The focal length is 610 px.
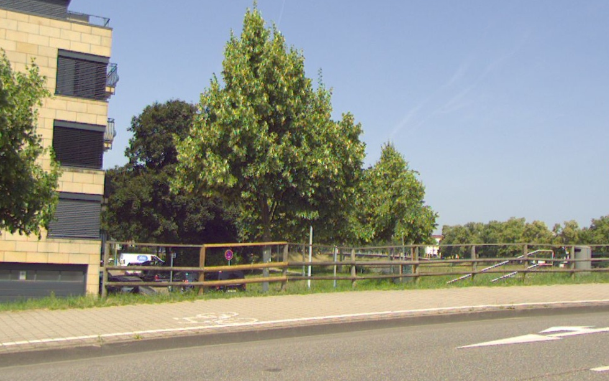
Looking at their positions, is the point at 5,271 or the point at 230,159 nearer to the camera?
the point at 230,159

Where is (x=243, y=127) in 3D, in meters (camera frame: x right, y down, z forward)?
(-1.44, -1.38, 14.02)

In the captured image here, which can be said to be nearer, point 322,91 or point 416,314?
point 416,314

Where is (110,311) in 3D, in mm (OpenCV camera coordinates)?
(-3134, 1869, 9529)

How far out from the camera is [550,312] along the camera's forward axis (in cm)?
1165

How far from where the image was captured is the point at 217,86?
51.8 feet

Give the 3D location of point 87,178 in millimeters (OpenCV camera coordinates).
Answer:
(-8544, -462, 23347)

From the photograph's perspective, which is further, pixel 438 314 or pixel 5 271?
pixel 5 271

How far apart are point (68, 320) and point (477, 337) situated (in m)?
5.73

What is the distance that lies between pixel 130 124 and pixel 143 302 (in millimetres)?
40210

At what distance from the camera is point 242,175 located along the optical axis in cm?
1434

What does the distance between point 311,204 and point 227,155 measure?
248 centimetres

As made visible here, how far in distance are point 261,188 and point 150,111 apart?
33953 mm

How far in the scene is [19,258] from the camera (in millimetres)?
22083

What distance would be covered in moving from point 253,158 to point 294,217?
1780 millimetres

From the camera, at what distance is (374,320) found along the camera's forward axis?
10116 millimetres

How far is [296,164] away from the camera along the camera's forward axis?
589 inches

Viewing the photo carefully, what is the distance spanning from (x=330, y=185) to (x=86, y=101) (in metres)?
12.1

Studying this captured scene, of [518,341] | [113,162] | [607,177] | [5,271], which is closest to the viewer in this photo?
[518,341]

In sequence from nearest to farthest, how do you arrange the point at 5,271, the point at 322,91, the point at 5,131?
the point at 5,131 < the point at 322,91 < the point at 5,271

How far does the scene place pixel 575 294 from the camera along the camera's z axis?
13.8m

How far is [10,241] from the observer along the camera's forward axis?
21.8 m

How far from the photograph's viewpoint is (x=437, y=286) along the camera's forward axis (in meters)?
14.4
